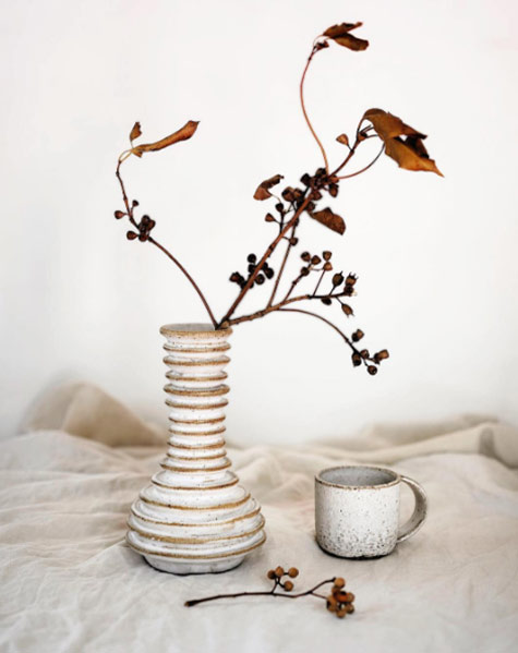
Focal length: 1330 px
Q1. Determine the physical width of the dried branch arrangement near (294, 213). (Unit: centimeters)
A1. around 28.5 centimeters

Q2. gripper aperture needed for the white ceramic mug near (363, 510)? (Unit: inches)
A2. around 4.0 inches

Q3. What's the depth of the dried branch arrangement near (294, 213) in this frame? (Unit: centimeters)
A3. around 120.4 centimeters

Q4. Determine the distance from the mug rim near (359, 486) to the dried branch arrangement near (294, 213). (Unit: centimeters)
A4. around 25.7 centimeters

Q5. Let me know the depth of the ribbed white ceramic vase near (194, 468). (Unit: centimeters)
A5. around 121.0 centimeters

